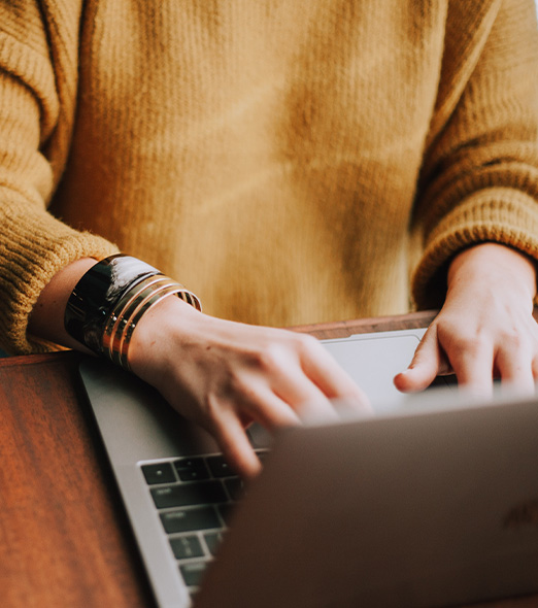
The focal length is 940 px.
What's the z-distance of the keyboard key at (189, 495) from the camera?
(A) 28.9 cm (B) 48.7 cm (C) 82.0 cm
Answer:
(B) 48.7 cm
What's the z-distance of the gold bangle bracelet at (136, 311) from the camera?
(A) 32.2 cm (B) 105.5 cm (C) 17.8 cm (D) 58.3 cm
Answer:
(D) 58.3 cm
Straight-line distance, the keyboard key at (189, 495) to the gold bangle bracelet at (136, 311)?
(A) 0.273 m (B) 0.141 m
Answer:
(B) 0.141 m
